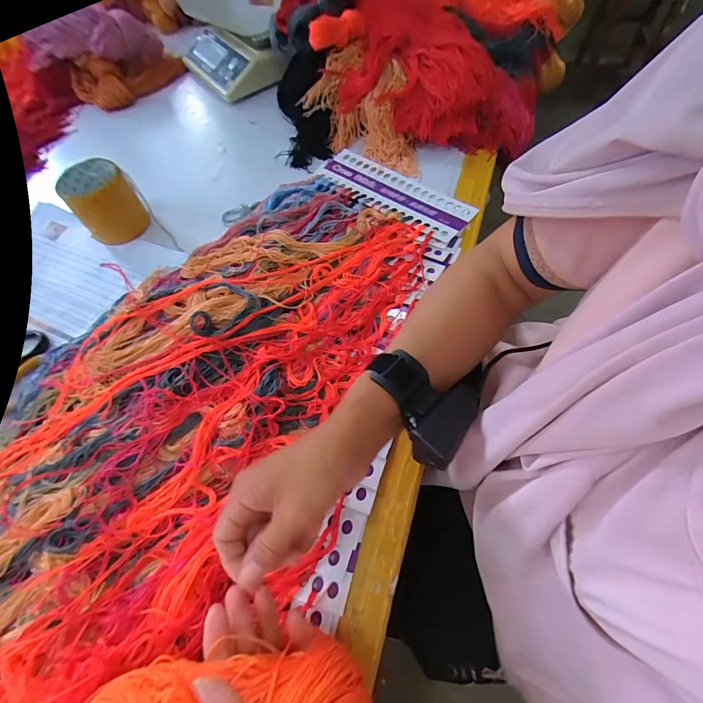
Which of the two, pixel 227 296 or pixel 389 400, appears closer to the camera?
pixel 389 400

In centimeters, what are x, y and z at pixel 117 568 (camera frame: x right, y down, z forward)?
(-19.5, 18.2, 30.0)

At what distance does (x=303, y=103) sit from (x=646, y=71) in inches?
20.43

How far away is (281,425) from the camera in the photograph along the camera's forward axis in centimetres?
36.0

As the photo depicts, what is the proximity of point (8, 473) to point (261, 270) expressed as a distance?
12.80 inches

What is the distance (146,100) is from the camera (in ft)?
2.398

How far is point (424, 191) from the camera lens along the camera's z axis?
0.517 m

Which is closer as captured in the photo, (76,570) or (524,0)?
(76,570)

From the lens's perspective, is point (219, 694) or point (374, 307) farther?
point (374, 307)

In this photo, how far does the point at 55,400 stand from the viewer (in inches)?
15.12

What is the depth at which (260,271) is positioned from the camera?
1.446 ft

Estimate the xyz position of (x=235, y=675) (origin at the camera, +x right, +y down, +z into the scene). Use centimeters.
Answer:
(-7.1, 20.0, 22.1)

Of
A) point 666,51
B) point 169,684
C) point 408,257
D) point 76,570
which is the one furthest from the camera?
point 408,257

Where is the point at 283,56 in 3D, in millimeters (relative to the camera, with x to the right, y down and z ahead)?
(-128, -557, 678)

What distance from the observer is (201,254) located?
1.629 feet

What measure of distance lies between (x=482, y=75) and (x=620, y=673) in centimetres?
70.1

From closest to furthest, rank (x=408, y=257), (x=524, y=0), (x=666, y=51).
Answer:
(x=666, y=51) < (x=408, y=257) < (x=524, y=0)

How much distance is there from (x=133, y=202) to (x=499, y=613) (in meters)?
0.676

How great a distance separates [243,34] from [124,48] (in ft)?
0.905

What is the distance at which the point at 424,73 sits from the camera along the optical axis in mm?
528

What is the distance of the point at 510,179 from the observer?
0.883 ft

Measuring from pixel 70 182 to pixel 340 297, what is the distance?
0.438 metres

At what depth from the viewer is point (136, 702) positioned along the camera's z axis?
209 mm
